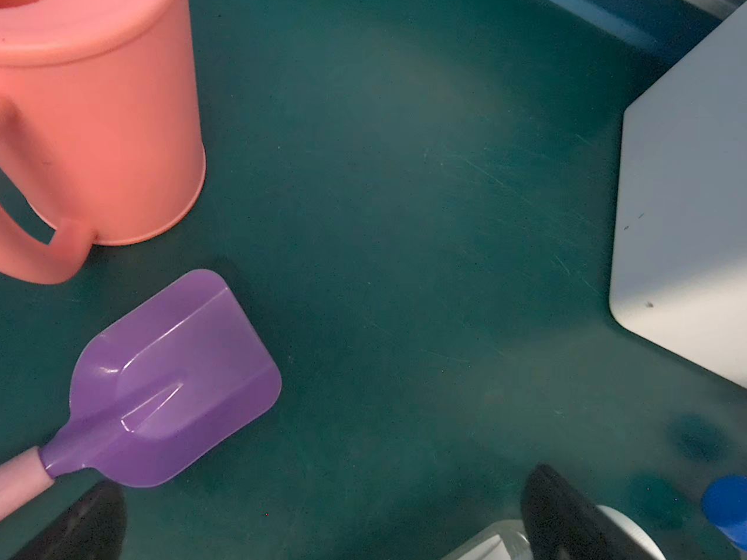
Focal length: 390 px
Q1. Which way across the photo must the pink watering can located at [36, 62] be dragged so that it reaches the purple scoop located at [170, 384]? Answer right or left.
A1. right

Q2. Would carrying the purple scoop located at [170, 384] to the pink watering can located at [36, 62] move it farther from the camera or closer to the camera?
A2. closer

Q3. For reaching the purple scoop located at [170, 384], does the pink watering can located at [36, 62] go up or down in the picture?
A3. down

